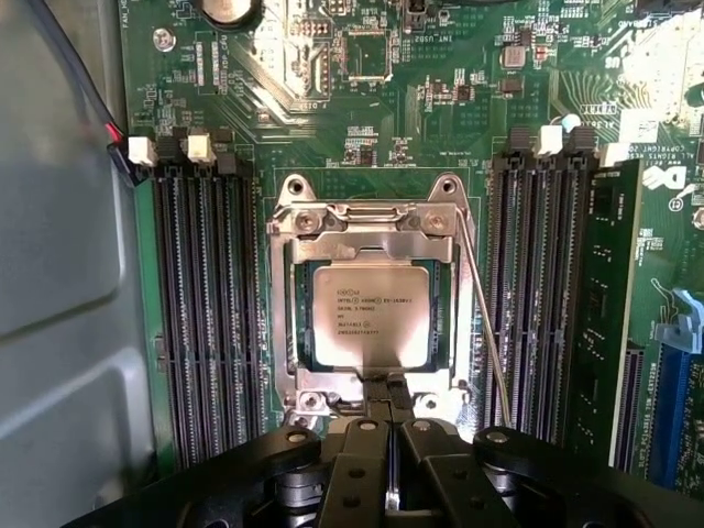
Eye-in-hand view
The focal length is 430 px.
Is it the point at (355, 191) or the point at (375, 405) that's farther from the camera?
the point at (355, 191)

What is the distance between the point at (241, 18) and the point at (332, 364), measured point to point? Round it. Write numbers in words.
thirteen centimetres

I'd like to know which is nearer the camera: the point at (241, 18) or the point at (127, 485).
the point at (241, 18)

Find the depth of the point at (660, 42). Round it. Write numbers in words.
fifteen centimetres

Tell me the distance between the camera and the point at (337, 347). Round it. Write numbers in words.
sixteen centimetres

